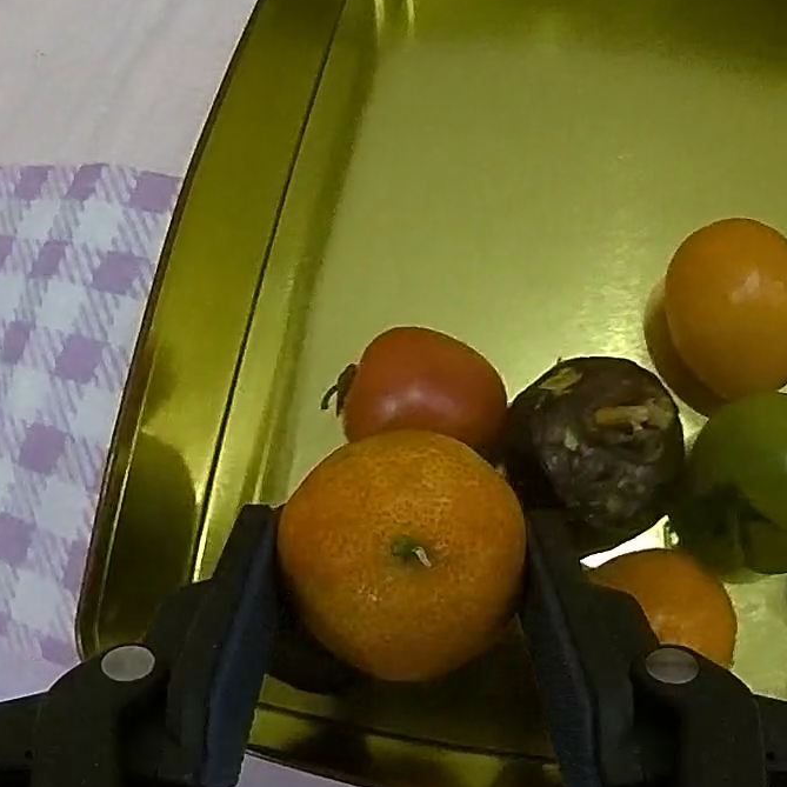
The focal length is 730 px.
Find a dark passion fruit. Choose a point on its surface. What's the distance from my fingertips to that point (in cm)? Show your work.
Where the fingertips would meet: at (393, 522), depth ≈ 13.1 cm
Dark passion fruit: at (599, 441), depth ≈ 13.1 cm
Forward = object depth − fingertip depth = 13.1 − 13.1 = 0.0 cm
Right of the fingertips ≈ 3.8 cm
Down from the fingertips ≈ -1.5 cm
Distance = √(forward² + right² + down²) = √(0.0² + 3.8² + (-1.5)²) = 4.1 cm
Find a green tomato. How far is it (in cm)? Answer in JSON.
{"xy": [778, 482], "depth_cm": 12.0}
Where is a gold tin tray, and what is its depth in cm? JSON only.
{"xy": [205, 200], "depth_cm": 14.7}
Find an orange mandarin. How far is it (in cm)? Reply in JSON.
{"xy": [401, 555], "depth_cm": 9.6}
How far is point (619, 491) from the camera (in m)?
0.131
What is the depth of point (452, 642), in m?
0.097
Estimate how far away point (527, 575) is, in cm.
10.3
